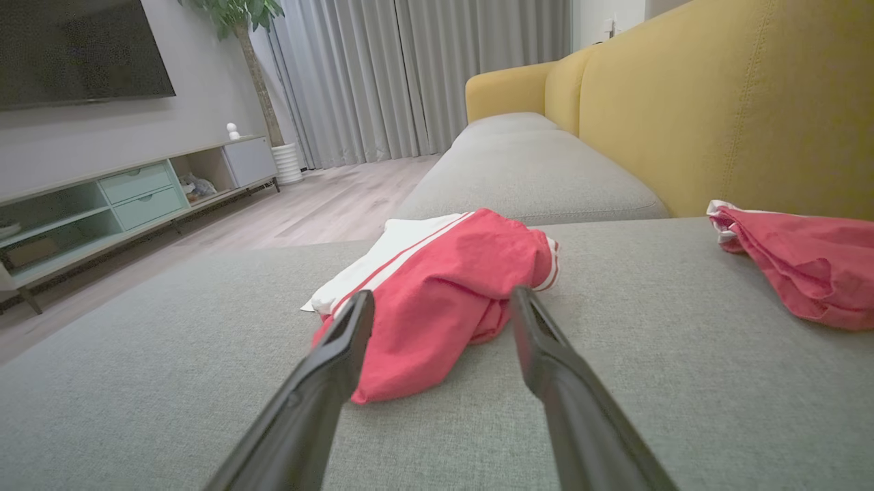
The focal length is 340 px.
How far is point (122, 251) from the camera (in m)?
2.097
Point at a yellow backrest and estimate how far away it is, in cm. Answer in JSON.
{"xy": [726, 91], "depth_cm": 48.2}
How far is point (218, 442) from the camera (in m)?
0.224
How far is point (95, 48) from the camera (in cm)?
184.7
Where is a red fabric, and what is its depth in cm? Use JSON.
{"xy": [441, 297], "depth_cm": 22.4}
